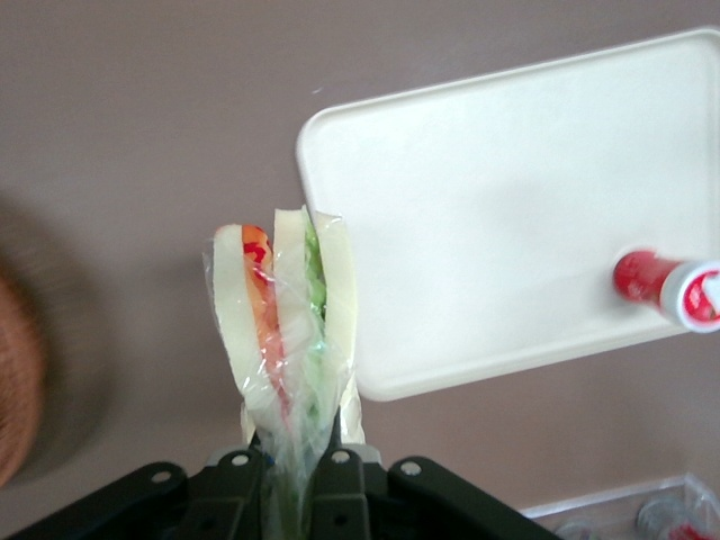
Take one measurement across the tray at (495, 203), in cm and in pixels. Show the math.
True size ≈ 27.4 cm
Edge pixels: (503, 72), (564, 360)
Size in pixels = sqrt((564 - 503)^2 + (360 - 72)^2) = 294 px
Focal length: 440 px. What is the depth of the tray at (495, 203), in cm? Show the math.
Depth = focal length * true size / size in pixels = 440 * 27.4 / 294 = 41.0 cm
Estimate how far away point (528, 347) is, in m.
0.42
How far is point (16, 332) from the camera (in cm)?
33.0
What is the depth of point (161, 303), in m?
0.39
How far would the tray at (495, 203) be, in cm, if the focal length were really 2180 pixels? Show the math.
Depth = focal length * true size / size in pixels = 2180 * 27.4 / 294 = 203.2 cm
